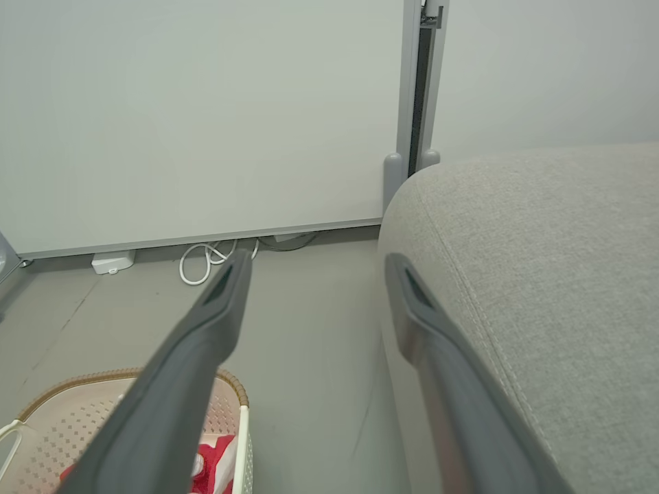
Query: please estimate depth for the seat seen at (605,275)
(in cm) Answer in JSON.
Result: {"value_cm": 23.2}
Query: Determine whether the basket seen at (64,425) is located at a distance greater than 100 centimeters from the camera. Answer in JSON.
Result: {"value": false}
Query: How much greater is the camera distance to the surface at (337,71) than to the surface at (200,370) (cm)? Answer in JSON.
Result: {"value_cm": 54.1}
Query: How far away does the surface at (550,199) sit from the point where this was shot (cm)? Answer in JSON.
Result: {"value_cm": 31.4}
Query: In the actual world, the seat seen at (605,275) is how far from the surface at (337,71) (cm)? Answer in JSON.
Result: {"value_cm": 54.4}
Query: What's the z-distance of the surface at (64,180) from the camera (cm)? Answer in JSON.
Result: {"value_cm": 69.4}
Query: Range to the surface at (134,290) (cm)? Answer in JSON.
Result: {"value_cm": 78.1}
